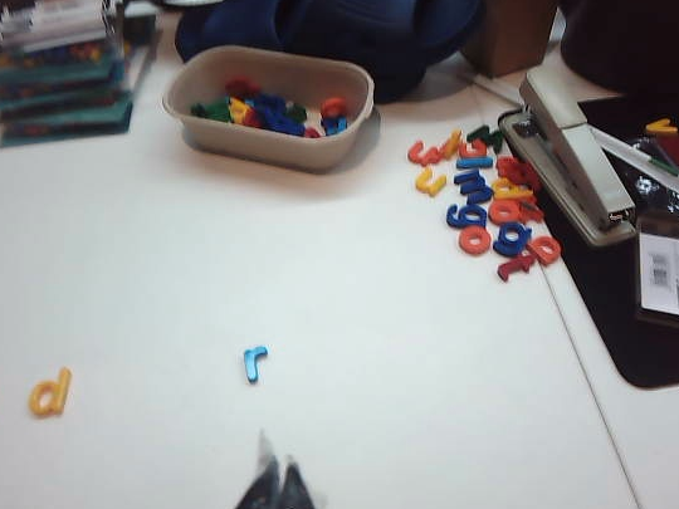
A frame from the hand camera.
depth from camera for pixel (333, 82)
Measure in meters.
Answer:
It's roughly 0.545 meters from the lens.
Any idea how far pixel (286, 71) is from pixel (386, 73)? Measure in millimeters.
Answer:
Somewhere around 99 millimeters.
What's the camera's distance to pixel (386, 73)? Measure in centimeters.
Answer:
The depth is 53.7 centimeters.
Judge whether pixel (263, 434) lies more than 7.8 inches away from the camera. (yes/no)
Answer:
yes
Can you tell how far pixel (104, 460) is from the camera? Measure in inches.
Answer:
About 14.3 inches.
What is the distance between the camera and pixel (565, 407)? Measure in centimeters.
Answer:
The camera is 36.7 centimeters from pixel (565, 407).
